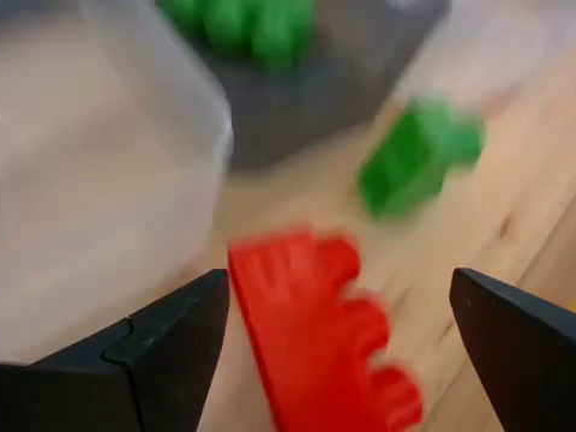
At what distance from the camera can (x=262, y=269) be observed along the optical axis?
16.1 centimetres

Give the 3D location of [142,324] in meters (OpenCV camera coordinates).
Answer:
(-0.027, 0.020, 0.073)

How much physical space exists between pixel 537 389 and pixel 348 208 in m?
0.152

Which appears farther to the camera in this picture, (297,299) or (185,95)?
(185,95)

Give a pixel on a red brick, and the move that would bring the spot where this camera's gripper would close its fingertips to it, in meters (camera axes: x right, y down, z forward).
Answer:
(321, 330), offset (-0.003, 0.025, 0.045)

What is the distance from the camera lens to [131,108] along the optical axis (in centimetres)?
22.9

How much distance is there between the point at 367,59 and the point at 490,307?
9.05 inches

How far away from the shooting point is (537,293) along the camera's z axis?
8.14 inches

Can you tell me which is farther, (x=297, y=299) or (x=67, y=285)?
(x=67, y=285)

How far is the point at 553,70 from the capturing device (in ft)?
0.987

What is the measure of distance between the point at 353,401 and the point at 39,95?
228 millimetres

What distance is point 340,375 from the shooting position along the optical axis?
0.481 feet

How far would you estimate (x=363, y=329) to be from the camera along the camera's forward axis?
0.513 feet

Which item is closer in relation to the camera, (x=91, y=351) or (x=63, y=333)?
(x=91, y=351)

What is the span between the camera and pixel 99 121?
0.222 meters

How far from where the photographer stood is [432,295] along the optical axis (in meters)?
0.199

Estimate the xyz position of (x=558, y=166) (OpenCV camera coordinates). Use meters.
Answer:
(0.185, -0.034, 0.253)
